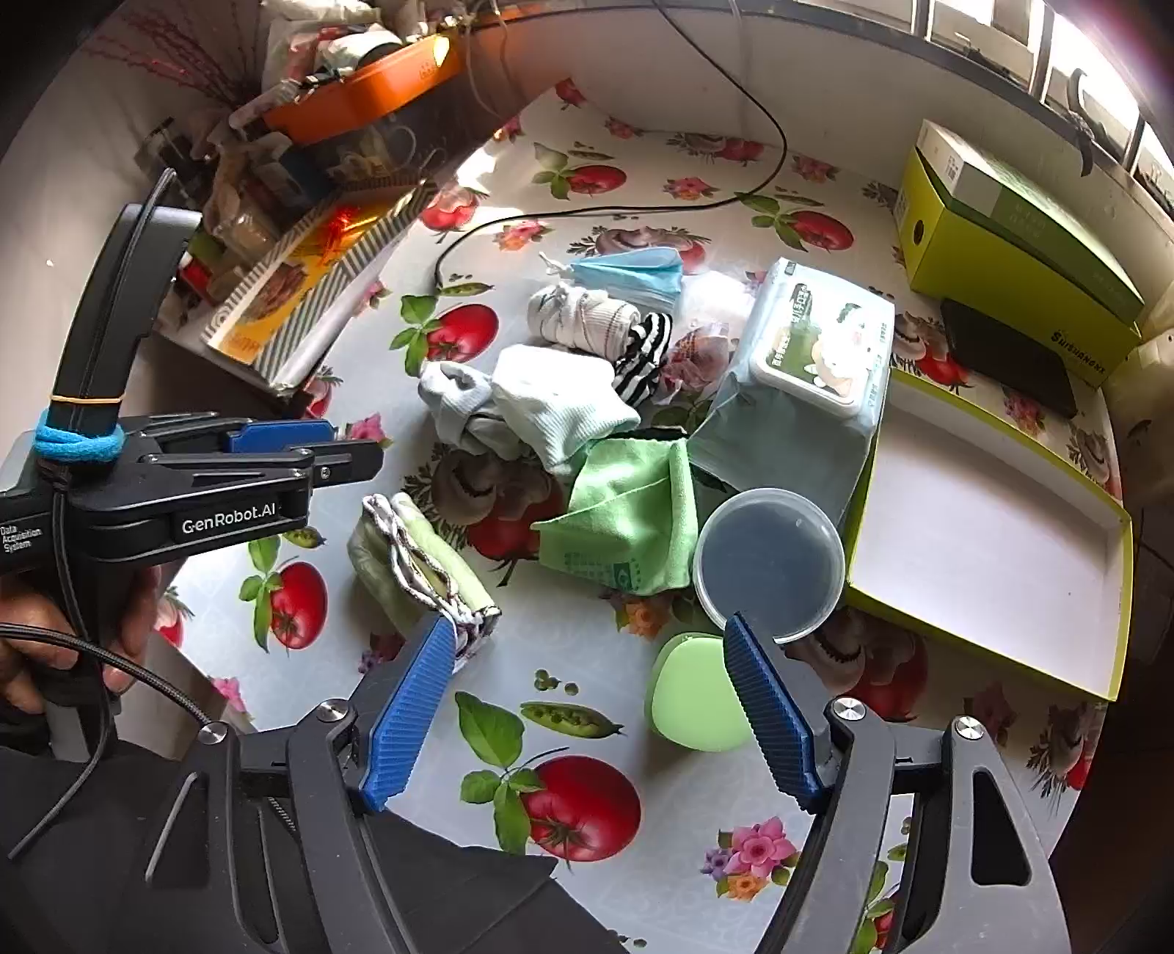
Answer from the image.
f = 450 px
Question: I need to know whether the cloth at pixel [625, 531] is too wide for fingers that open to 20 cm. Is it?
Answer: No

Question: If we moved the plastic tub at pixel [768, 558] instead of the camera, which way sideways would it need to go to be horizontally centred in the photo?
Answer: Left

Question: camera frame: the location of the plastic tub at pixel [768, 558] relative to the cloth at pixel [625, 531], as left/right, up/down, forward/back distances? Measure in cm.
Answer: Right 6.0 cm, down 0.9 cm, back 4.9 cm

